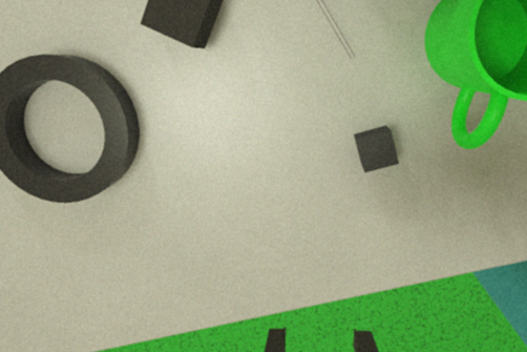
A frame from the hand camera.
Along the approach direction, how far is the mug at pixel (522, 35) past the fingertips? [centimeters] The mug at pixel (522, 35): 19 cm.
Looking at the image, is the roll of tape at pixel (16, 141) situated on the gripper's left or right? Left.
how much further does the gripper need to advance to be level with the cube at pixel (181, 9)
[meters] Something like 0.17 m.
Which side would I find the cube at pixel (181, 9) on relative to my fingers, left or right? The cube at pixel (181, 9)? left.
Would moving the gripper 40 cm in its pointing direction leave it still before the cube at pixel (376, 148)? no
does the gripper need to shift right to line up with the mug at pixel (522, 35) yes
